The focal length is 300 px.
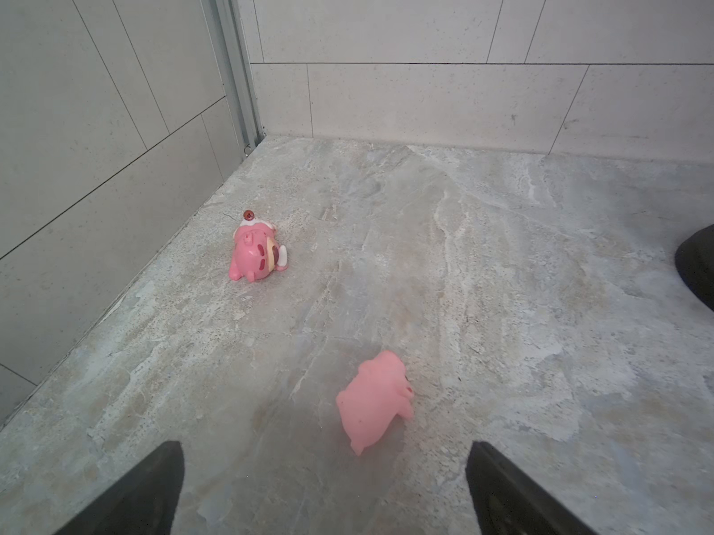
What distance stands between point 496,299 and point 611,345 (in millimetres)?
65

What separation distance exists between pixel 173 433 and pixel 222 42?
38.3 centimetres

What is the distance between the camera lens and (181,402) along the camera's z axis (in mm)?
165

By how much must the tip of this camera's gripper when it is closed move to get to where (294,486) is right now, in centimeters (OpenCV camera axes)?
(-2.1, 4.6, 4.7)

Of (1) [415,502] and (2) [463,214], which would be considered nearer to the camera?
(1) [415,502]

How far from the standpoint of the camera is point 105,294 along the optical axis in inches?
8.93

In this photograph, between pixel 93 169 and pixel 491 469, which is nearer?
pixel 491 469

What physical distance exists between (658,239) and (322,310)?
0.265 meters

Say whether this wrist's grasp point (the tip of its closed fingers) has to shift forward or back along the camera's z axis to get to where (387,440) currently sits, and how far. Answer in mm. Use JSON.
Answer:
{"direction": "forward", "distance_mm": 62}

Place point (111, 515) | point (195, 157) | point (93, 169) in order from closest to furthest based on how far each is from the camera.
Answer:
point (111, 515), point (93, 169), point (195, 157)

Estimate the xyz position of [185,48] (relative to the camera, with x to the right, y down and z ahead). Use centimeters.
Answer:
(-17.7, -21.0, 29.8)

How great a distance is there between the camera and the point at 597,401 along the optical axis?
17.1cm

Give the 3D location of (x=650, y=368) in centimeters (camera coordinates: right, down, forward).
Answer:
(16.5, 5.4, 18.5)

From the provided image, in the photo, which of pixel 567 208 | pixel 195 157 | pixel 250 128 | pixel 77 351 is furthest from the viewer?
pixel 250 128

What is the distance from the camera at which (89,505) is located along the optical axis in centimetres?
6.1

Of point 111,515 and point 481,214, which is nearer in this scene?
point 111,515

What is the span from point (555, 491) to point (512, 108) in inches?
14.68

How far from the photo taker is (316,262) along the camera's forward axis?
242 millimetres

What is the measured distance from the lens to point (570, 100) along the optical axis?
36.6cm

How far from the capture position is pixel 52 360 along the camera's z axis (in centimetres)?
19.2

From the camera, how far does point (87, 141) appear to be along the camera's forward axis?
21.5 cm

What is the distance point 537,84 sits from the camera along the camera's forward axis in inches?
14.35

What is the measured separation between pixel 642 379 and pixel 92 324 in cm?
36.5

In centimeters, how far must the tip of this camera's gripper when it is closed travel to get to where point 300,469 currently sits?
6.9

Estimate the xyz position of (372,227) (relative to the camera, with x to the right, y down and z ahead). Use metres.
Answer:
(0.012, -0.032, 0.270)

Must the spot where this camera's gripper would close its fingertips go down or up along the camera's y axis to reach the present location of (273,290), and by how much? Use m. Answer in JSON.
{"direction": "up", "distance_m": 0.038}

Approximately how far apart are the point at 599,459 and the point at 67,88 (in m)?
0.388
